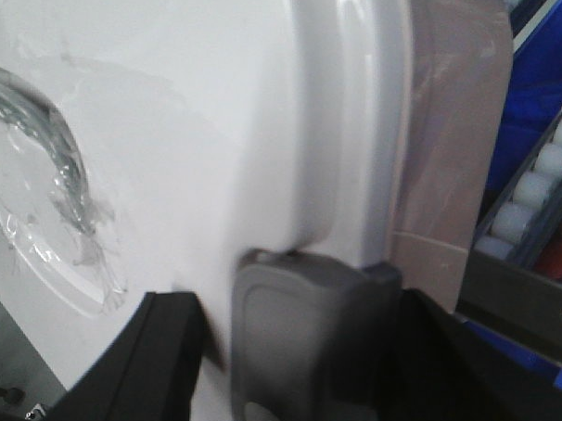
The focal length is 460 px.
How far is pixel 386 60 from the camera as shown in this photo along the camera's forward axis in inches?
2.90

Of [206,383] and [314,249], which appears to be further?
[206,383]

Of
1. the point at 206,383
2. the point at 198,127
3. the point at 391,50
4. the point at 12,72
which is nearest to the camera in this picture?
the point at 391,50

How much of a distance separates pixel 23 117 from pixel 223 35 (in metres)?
0.093

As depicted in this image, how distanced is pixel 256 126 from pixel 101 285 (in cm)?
10.6

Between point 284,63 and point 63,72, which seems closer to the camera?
point 284,63

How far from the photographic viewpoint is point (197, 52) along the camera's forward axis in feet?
0.290

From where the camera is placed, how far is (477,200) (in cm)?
13.3

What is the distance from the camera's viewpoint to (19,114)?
0.473 feet

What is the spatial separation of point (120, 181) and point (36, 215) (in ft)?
0.226

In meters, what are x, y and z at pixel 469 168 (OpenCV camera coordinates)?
(0.049, -0.011, 0.120)

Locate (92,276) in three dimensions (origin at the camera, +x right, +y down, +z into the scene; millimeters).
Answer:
(-67, 23, 165)

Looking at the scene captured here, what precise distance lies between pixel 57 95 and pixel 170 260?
57 millimetres

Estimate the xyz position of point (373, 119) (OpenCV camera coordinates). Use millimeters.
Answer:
(15, -15, 77)

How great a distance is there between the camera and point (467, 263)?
1.013 ft

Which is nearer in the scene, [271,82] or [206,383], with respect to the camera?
[271,82]

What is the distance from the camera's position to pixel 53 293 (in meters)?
0.198

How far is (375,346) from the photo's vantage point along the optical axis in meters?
0.089

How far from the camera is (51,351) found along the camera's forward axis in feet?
0.859

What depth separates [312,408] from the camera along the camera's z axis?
89 millimetres

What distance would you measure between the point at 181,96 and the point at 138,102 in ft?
0.052

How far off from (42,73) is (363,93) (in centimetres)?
10.0

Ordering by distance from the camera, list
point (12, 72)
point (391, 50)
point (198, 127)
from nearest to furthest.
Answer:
point (391, 50) → point (198, 127) → point (12, 72)
